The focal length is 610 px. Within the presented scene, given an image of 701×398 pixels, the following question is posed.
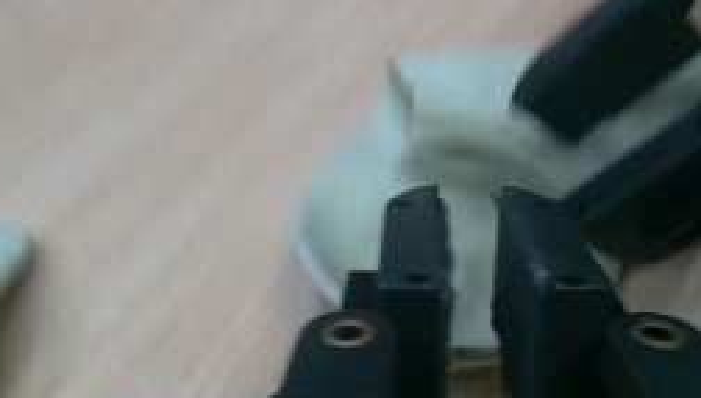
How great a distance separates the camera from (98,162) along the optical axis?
0.19 m

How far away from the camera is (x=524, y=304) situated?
7.8 centimetres

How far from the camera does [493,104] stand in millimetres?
161

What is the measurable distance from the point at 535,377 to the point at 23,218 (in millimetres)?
158

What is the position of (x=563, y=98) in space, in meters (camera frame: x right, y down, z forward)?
(0.050, -0.023, 0.137)

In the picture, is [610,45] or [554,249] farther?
[610,45]

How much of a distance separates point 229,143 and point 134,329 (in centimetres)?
6.2

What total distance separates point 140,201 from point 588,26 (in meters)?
0.13

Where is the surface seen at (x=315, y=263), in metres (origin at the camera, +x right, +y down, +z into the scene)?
(-0.007, 0.013, 0.127)

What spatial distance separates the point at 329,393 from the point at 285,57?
6.36 inches

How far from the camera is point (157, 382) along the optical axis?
0.14m

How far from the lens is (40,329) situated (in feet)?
0.51

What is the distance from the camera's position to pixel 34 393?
0.469 ft

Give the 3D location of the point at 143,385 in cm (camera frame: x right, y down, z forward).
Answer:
(-4.6, 4.2, 13.9)

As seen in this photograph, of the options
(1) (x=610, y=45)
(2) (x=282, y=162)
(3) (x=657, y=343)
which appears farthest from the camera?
(2) (x=282, y=162)

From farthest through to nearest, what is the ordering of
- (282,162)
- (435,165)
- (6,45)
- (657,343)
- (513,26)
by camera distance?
(6,45) → (513,26) → (282,162) → (435,165) → (657,343)

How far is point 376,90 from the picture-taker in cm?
18.8

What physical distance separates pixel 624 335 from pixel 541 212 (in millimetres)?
27

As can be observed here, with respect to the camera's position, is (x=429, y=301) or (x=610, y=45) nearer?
(x=429, y=301)

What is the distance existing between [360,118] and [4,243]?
0.339 ft

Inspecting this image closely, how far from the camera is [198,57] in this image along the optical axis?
215 millimetres

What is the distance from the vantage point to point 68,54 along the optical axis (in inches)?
9.05

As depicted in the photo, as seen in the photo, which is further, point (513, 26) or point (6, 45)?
point (6, 45)
